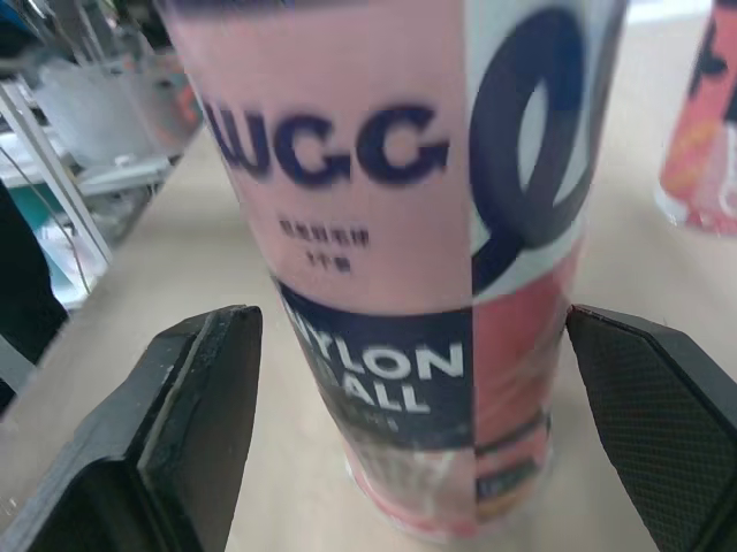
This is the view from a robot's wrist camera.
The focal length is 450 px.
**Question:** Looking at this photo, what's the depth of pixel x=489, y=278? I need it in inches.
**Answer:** 2.6 in.

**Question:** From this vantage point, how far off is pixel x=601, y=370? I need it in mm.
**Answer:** 85 mm.

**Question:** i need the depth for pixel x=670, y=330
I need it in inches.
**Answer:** 2.9 in.

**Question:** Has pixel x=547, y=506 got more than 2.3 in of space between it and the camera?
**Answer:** Yes.

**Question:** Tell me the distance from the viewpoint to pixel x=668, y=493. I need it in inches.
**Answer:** 2.6 in.

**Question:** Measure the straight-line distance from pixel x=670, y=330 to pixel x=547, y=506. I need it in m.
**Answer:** 0.071 m.

